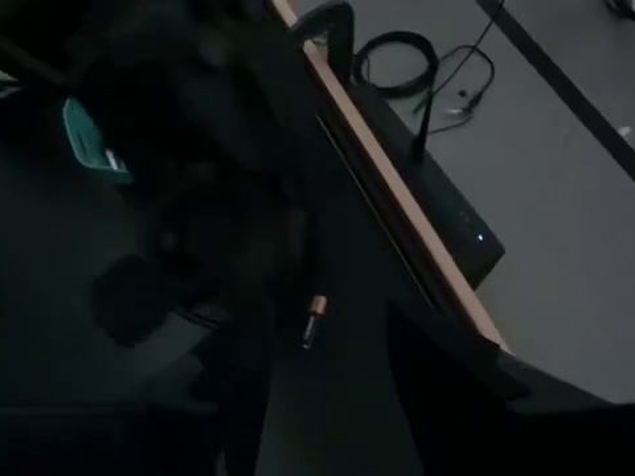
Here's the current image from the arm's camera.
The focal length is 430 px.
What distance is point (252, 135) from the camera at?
6.8 inches
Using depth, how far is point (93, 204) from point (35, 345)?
6.1 inches
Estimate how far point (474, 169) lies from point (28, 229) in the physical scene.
49.6 inches
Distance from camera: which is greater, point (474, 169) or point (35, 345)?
Point (474, 169)
